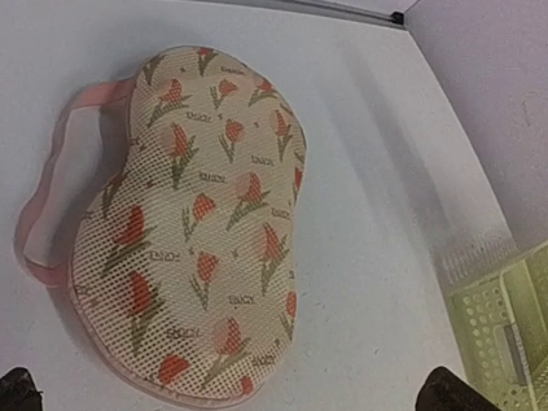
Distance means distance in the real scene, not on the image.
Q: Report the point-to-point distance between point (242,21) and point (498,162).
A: 52.6 cm
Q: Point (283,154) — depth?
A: 38.5 cm
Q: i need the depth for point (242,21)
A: 51.9 cm
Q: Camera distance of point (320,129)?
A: 51.6 cm
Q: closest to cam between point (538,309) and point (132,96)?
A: point (132,96)
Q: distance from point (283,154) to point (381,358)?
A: 23.3 cm
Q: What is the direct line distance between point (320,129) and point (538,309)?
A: 51.7 cm
